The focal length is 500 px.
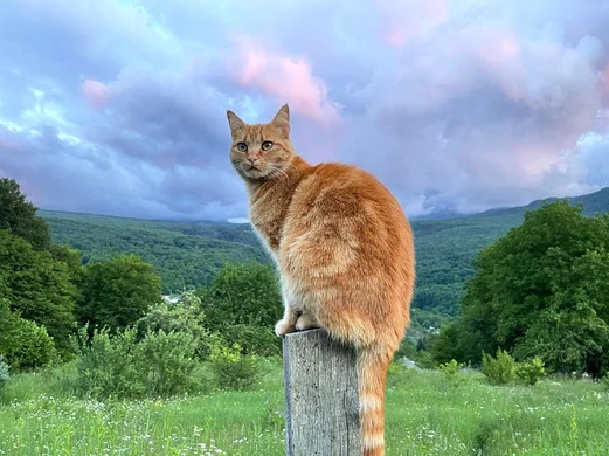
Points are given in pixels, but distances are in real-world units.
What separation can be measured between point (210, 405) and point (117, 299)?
104 ft

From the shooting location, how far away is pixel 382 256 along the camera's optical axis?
288 cm

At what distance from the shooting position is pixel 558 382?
798 inches

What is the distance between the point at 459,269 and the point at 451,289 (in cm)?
332

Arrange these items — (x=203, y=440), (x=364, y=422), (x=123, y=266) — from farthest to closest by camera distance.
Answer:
1. (x=123, y=266)
2. (x=203, y=440)
3. (x=364, y=422)

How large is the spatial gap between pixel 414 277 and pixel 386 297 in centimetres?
70

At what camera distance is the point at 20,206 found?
3695 centimetres

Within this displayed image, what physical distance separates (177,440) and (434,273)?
6635 cm

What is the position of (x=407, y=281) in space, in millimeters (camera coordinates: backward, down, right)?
(-3170, 336, 639)

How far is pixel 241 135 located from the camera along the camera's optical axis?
4.59 meters

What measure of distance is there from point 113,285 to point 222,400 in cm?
3030

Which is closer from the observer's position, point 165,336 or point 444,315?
point 165,336

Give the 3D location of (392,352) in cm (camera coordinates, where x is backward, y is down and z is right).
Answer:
(-273, 68, 47)

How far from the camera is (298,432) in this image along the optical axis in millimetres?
2233

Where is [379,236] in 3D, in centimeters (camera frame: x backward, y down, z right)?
(-293, 5, 43)

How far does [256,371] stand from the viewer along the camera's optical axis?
739 inches

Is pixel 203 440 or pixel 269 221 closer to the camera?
pixel 269 221

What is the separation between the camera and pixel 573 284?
2898 cm

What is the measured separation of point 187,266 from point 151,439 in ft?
214

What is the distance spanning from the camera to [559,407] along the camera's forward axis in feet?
36.4

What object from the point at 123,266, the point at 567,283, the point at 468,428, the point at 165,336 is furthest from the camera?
the point at 123,266

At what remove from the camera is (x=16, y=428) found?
19.7 feet

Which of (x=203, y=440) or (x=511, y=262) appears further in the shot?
(x=511, y=262)
